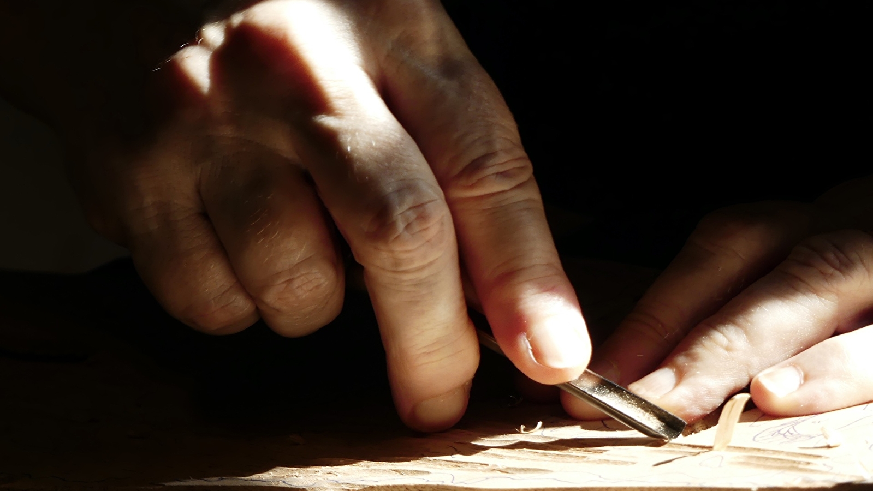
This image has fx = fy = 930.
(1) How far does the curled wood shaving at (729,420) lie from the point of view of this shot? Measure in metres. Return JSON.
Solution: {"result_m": 0.186}
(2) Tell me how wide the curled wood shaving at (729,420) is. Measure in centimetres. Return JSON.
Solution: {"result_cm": 0.4}
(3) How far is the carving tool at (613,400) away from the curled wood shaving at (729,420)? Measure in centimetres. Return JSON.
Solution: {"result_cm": 2.5}
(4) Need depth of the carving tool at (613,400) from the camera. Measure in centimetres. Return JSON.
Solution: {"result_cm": 20.1}
